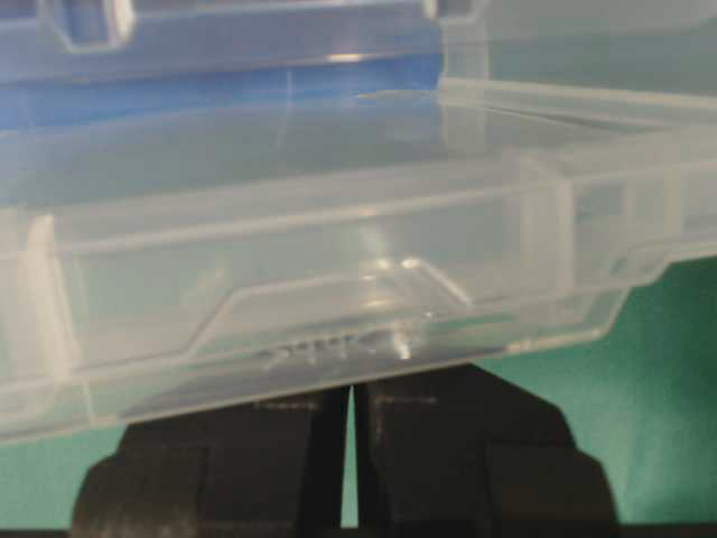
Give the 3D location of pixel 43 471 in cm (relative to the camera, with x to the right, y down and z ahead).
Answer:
(-11.3, 7.0, 26.5)

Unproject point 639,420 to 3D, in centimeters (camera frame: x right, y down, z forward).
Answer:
(11.9, 5.9, 30.4)

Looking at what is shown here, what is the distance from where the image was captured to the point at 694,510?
319 mm

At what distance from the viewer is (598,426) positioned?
30.6cm

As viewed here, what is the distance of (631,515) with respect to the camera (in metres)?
0.32

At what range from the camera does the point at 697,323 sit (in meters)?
0.29

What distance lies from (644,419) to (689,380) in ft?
0.08

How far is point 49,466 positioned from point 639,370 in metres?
0.23

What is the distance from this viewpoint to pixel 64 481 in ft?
0.88

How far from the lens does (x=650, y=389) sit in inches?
11.82

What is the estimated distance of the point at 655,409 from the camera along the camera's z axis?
302 mm

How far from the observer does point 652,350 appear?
0.973 feet

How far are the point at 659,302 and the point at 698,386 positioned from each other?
0.134 ft

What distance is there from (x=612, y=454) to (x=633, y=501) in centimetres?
2.6

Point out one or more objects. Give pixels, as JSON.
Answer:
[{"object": "lid", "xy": [315, 291]}]
